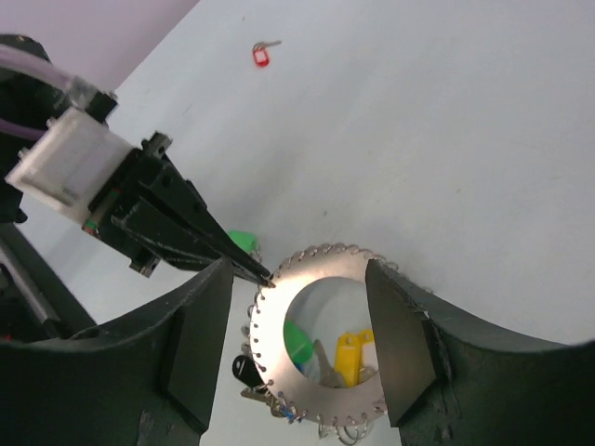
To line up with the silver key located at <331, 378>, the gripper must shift right.
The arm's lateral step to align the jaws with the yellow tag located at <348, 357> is 3.9 cm to the right.
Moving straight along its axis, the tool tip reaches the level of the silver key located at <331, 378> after 0.8 cm.
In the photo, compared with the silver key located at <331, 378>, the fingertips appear higher.
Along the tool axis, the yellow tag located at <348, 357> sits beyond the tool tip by 2.2 cm.
